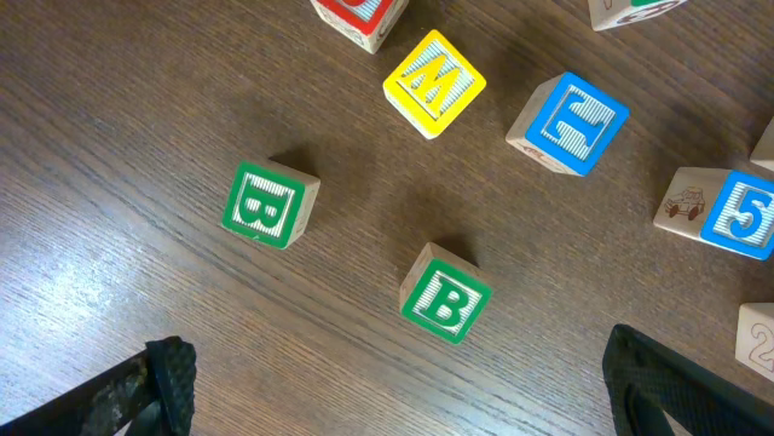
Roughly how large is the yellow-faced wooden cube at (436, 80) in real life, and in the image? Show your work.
Actual span ≈ 3.1 cm
Opposite edges: (403, 114), (461, 56)
Span in pixels = √((461 − 403)² + (114 − 56)²) = 82 px
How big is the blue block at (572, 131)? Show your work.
Actual span ≈ 3.0 cm
Opposite edges: (555, 158), (599, 90)
Span in pixels = √((599 − 555)² + (158 − 90)²) = 81 px
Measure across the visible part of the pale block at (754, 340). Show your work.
Actual span ≈ 3.1 cm
Opposite edges: (754, 304), (754, 369)
Span in pixels = 369 − 304 = 65 px
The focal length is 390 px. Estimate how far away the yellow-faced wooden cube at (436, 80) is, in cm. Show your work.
Distance from the camera = focal length × actual span / span in pixels = 390 × 3.1 / 82 = 14.7 cm
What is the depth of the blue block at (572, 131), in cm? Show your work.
Distance from the camera = focal length × actual span / span in pixels = 390 × 3.0 / 81 = 14.4 cm
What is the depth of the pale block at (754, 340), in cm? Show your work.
Distance from the camera = focal length × actual span / span in pixels = 390 × 3.1 / 65 = 18.6 cm
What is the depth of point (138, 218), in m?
0.200
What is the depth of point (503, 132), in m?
0.185
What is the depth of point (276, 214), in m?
0.165
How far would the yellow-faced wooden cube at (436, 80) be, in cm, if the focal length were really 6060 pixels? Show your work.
Distance from the camera = focal length × actual span / span in pixels = 6060 × 3.1 / 82 = 229.1 cm
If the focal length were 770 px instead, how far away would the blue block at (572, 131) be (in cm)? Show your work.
Distance from the camera = focal length × actual span / span in pixels = 770 × 3.0 / 81 = 28.5 cm
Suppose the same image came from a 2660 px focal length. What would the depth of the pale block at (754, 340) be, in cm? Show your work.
Distance from the camera = focal length × actual span / span in pixels = 2660 × 3.1 / 65 = 126.9 cm
